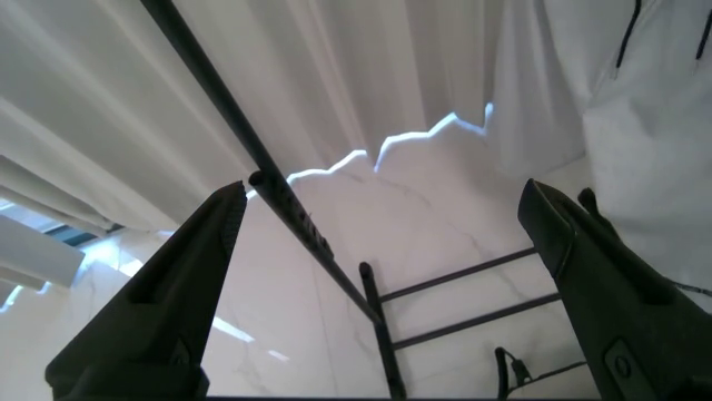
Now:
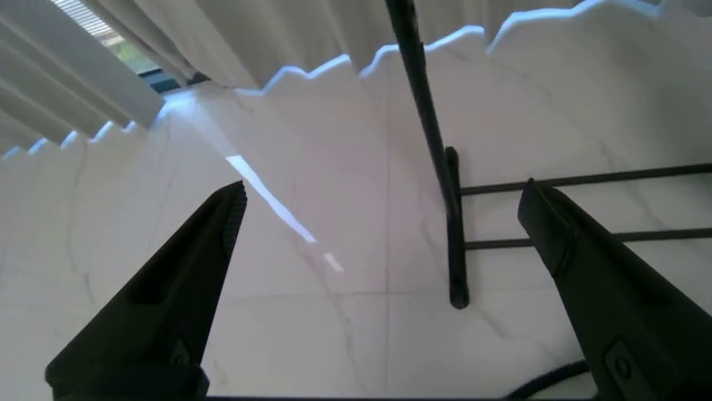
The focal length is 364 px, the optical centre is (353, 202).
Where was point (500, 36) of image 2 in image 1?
[381, 157]
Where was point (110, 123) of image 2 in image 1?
[21, 288]
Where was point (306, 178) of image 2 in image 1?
[245, 310]
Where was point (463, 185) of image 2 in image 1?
[380, 294]
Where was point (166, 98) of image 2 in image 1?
[84, 250]
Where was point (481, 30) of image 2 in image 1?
[365, 153]
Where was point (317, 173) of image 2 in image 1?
[254, 303]
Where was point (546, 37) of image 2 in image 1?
[416, 155]
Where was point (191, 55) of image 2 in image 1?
[111, 212]
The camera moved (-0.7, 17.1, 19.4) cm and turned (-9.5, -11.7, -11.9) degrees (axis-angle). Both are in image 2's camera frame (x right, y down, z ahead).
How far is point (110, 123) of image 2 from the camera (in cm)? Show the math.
Match in image 1: (21, 288)
Lens distortion: small
Without the rotation = (21, 288) rotated by (9.5, 11.7, 11.9) degrees = (136, 166)
Parallax in y = 166 - 123 = 43 px
Pixels from centre = 166 - 202 = -36 px
Depth = (focal length * move down - pixels from centre * move ahead) / parallax = (364 * 17.1 - (-36) * 19.4) / 43 = (6224.4 - (-698.4)) / 43 = 6922.8 / 43 = 161.0 cm
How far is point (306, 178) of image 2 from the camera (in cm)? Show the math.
Match in image 1: (245, 310)
Lens distortion: small
Without the rotation = (245, 310) rotated by (9.5, 11.7, 11.9) degrees = (312, 229)
Parallax in y = 229 - 178 = 51 px
Pixels from centre = 229 - 202 = 27 px
Depth = (focal length * move down - pixels from centre * move ahead) / parallax = (364 * 17.1 - 27 * 19.4) / 51 = (6224.4 - 523.8) / 51 = 5700.6 / 51 = 111.8 cm
